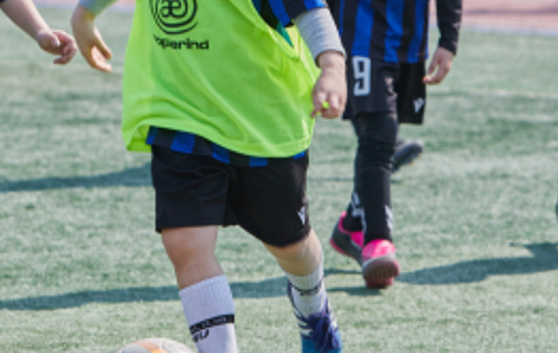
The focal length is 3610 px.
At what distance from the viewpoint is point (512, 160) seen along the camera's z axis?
1509 centimetres

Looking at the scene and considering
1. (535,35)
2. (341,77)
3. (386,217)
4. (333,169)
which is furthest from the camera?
(535,35)

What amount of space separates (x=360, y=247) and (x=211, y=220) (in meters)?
3.09

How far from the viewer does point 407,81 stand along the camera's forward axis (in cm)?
1197

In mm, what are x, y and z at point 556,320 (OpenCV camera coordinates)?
(796, 412, 10374)

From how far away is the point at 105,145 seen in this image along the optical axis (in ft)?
51.0

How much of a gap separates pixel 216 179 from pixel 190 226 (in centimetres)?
14

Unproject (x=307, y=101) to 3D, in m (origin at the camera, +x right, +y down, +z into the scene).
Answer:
(0.07, -0.18, 8.57)

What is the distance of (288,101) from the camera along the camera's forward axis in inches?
333

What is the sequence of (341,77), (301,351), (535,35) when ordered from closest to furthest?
(341,77) → (301,351) → (535,35)

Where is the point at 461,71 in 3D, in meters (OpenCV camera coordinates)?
(0.98, -0.57, 19.48)

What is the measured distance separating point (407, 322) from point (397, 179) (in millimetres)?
4107

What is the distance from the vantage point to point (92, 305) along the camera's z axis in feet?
34.7

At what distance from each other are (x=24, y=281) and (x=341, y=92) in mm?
3370

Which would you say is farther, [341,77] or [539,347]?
[539,347]

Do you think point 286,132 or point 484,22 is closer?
point 286,132

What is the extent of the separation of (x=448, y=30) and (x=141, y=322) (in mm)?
1860

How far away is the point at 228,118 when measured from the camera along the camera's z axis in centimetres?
831

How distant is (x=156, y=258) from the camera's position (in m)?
11.8

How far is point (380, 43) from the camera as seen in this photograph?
11642mm

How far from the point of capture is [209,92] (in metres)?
8.31

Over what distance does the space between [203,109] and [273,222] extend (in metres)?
0.34

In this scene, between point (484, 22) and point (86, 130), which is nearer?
point (86, 130)
